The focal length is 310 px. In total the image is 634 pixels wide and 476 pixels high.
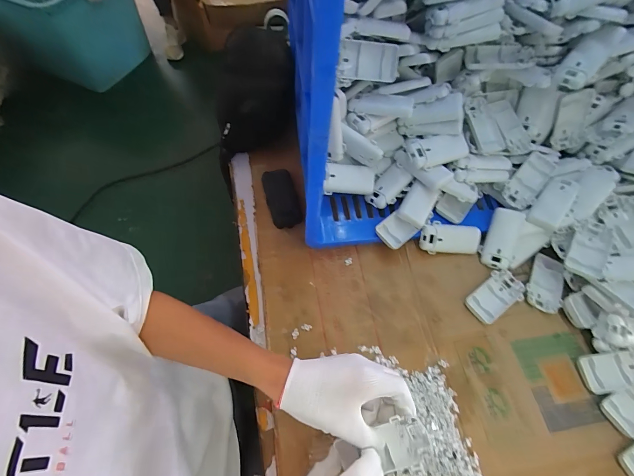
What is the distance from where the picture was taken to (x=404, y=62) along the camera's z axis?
0.455 meters

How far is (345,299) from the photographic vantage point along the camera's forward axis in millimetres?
470

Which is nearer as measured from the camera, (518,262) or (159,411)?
(159,411)

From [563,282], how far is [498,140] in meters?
0.241

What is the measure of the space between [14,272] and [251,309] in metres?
0.276

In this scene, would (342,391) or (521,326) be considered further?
(521,326)

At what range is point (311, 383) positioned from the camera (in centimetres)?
30.8

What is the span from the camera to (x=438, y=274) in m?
0.486

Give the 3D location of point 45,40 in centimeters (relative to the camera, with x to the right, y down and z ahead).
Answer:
(-114.0, -82.9, 130.2)

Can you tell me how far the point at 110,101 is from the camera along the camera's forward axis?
5.296 feet

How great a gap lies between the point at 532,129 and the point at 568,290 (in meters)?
0.260

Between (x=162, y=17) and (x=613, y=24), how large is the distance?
77.18 inches

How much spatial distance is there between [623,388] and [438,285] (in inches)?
10.02

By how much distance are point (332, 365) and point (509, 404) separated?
0.266 metres

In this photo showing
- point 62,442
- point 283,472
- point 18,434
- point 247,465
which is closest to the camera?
point 18,434

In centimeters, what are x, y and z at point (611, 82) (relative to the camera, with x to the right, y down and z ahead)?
(46.0, -24.2, 48.4)

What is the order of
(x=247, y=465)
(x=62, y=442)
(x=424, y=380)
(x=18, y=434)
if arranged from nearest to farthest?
1. (x=18, y=434)
2. (x=62, y=442)
3. (x=424, y=380)
4. (x=247, y=465)

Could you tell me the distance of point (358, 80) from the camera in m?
0.446

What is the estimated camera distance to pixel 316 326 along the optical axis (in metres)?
0.450

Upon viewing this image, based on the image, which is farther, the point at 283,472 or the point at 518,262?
the point at 518,262

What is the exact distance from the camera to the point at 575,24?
41.9 cm

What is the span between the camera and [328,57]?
23.1cm

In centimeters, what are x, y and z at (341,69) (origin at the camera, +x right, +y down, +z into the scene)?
(3.4, -22.9, 42.3)
